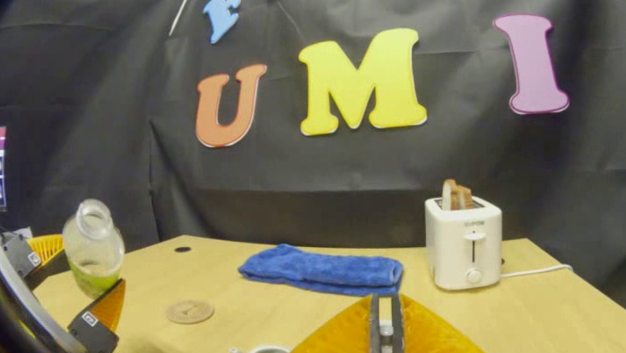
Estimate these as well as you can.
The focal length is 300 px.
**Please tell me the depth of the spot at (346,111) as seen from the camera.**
74.9 centimeters

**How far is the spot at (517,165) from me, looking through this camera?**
54.4 centimeters

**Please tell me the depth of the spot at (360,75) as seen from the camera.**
73.7 centimeters

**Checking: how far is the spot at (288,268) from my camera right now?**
57.6 centimeters

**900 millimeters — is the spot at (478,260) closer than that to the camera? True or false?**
true

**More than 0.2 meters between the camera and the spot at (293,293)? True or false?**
true

